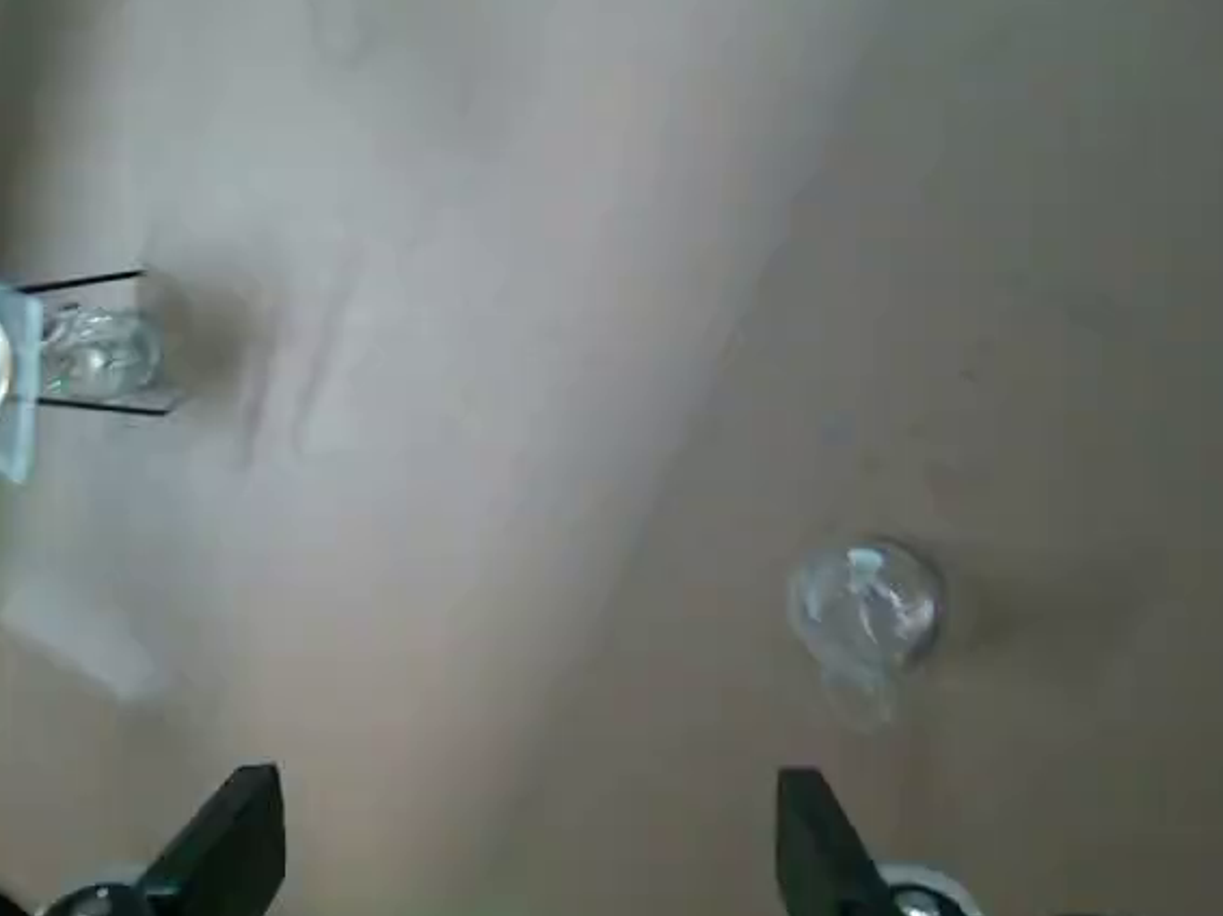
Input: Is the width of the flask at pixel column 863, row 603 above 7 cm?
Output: yes
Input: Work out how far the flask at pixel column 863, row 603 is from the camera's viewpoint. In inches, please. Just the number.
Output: 20.5
